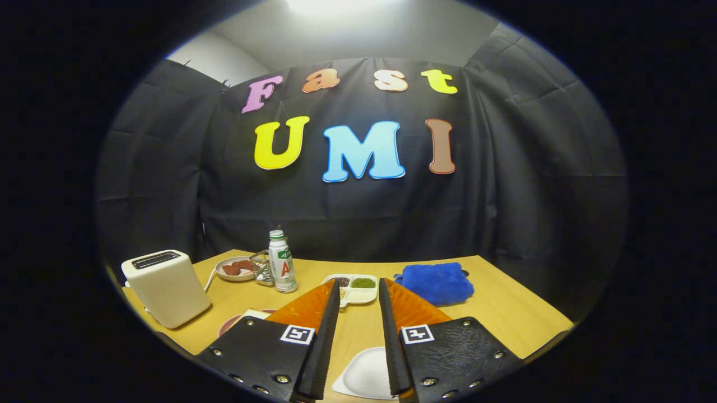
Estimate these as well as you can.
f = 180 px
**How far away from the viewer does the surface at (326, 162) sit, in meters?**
0.80 m

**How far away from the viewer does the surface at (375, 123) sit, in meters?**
0.78 m

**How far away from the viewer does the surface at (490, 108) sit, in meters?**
0.65 m

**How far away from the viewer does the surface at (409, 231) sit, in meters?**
0.82 m

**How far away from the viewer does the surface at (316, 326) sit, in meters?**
0.07 m

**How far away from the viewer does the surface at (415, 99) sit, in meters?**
0.77 m

